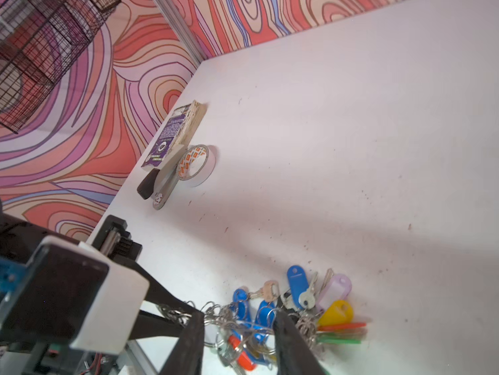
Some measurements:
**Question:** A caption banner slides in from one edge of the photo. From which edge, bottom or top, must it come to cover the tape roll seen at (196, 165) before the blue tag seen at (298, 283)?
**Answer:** top

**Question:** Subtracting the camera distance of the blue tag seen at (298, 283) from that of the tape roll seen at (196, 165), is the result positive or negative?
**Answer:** positive

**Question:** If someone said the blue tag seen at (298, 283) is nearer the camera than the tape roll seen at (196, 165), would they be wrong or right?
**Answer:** right

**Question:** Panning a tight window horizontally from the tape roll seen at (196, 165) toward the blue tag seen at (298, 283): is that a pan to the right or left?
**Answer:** right

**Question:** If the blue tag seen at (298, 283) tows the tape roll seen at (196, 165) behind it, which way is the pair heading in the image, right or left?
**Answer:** right

